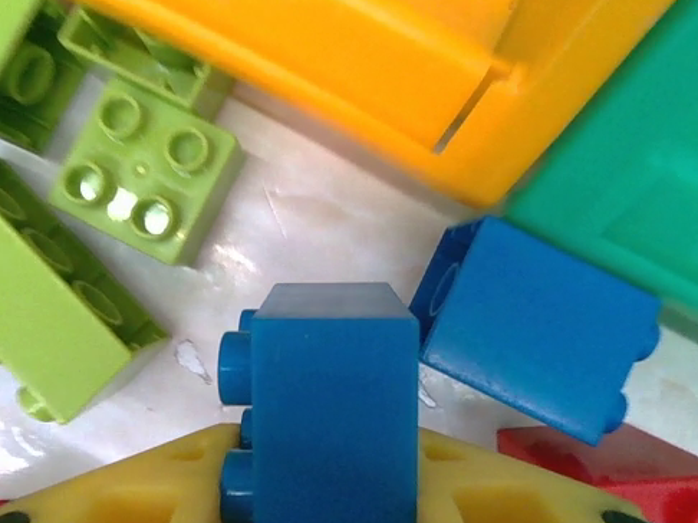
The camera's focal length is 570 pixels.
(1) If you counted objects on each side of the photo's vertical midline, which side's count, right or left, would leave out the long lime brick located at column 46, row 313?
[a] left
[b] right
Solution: b
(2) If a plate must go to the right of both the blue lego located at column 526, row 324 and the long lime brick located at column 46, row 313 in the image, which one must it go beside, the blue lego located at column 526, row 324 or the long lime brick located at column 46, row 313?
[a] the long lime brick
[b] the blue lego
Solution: b
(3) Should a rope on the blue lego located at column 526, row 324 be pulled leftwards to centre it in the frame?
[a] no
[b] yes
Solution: b
